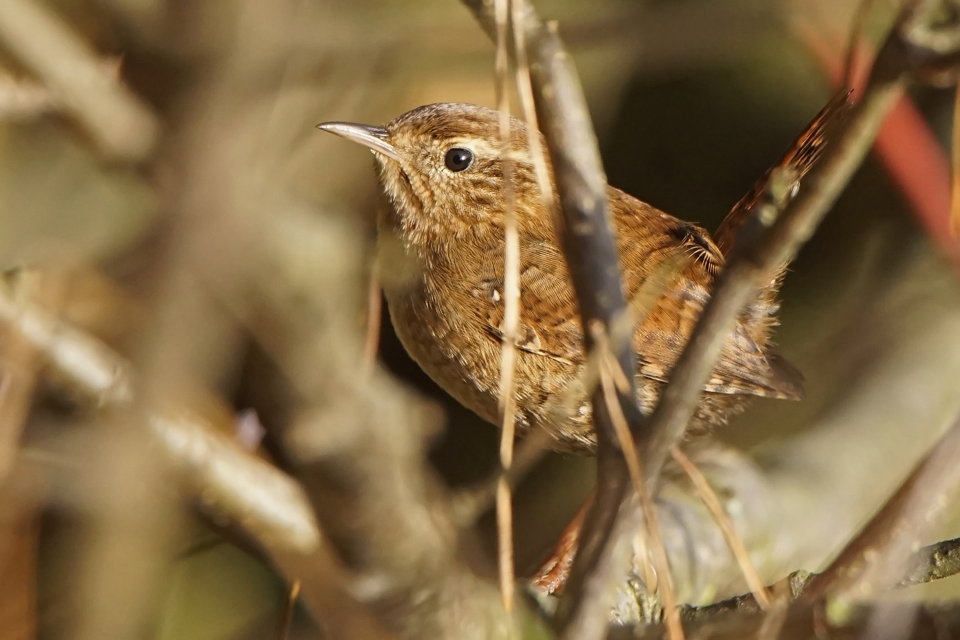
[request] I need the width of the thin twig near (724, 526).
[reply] 0.2 cm
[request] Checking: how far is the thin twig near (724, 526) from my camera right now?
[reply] 22.7 cm
